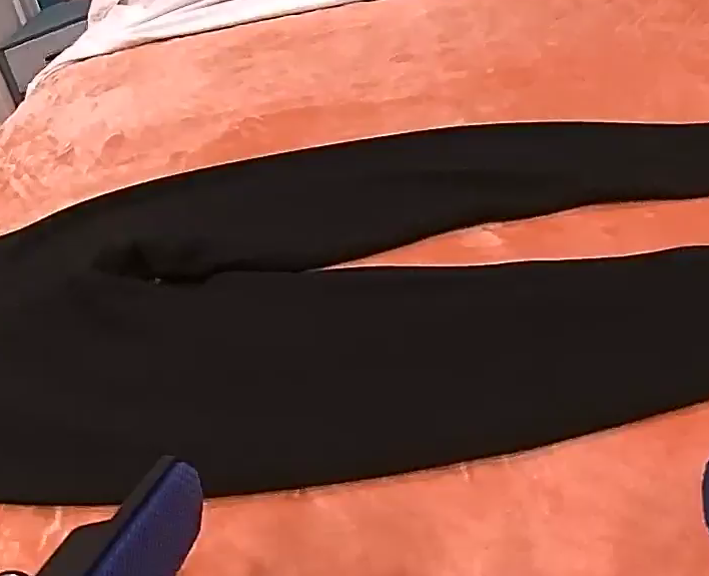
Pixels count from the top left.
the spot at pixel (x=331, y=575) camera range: 0.32 metres
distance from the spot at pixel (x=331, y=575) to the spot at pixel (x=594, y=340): 0.22 metres
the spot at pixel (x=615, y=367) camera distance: 0.37 metres
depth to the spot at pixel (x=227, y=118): 0.77 metres
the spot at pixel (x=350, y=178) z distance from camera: 0.57 metres
